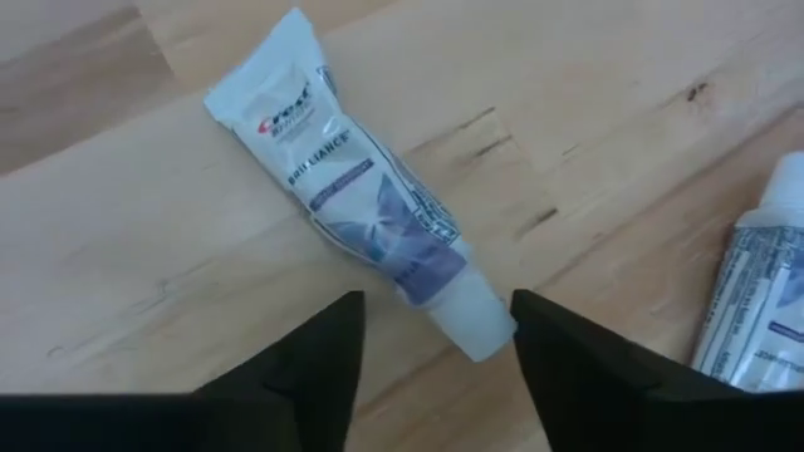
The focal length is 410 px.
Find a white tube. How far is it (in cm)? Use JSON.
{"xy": [374, 211], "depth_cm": 9.3}
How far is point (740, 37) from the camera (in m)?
0.14
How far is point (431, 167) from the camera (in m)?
0.12
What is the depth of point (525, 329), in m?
0.10
